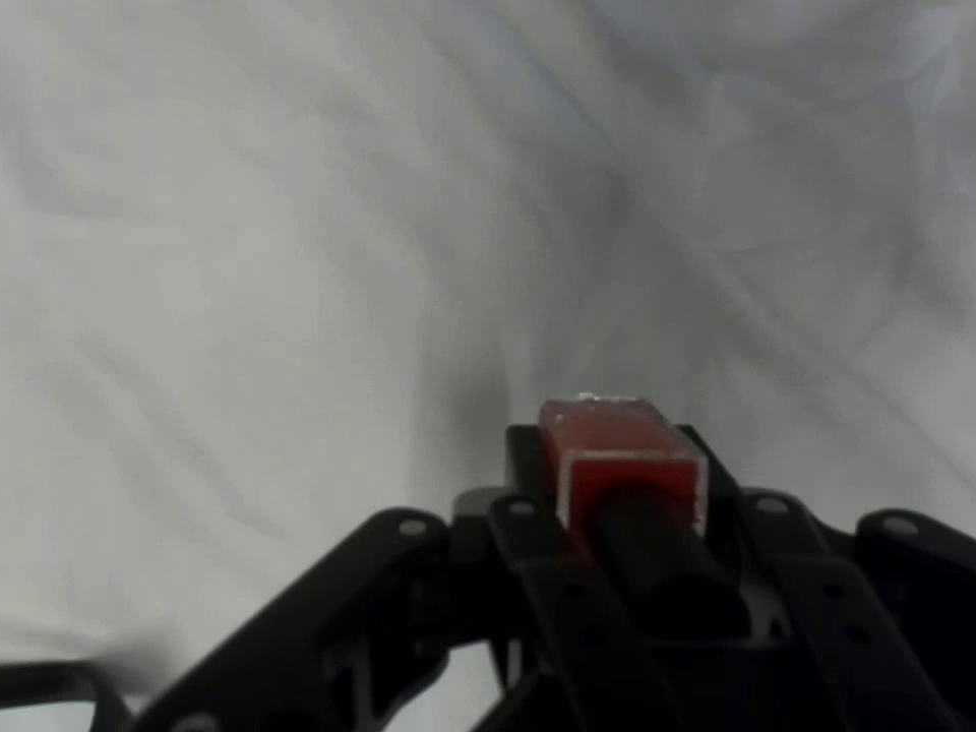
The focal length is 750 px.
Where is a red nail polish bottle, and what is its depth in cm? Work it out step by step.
Position in the image: (626, 488)
Endpoints: (553, 470), (703, 454)
Apparent size = √((703 − 553)² + (470 − 454)²) = 151 px
Real size ≈ 2.8 cm
Depth = focal length × real size / apparent size = 750 × 2.8 / 151 = 13.9 cm
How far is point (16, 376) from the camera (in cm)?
21.8
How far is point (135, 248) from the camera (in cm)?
20.8
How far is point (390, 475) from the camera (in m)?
0.219
